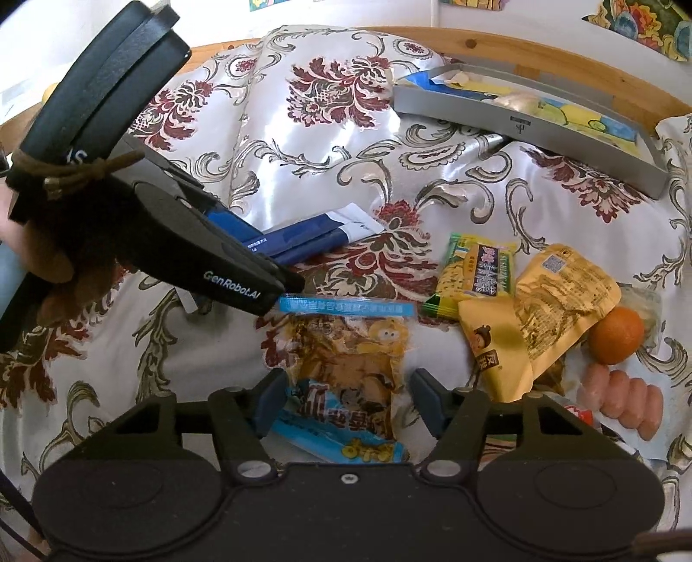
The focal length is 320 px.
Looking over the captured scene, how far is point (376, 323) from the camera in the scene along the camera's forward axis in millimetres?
156

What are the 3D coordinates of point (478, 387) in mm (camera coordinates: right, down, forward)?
(66, 47, 154)

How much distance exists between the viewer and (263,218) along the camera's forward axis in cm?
25.8

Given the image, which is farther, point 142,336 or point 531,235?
point 531,235

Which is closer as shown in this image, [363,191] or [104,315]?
[104,315]

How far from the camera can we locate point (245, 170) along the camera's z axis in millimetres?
271

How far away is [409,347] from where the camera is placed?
0.15 m

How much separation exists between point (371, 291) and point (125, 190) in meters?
0.16

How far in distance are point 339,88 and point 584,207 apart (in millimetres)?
338

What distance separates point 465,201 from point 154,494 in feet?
0.93

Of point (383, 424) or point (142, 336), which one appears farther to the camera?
point (142, 336)

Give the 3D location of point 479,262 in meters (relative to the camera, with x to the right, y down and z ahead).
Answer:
(0.092, -0.025, 0.218)

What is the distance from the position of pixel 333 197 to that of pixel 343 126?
120mm

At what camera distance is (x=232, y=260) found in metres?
0.12

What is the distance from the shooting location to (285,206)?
0.923ft

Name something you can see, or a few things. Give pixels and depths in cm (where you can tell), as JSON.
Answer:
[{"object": "clear bag", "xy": [346, 368]}, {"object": "green bar", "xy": [476, 268], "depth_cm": 21.0}]

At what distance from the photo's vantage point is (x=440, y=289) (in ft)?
0.62

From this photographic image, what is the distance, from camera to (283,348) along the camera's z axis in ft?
0.52
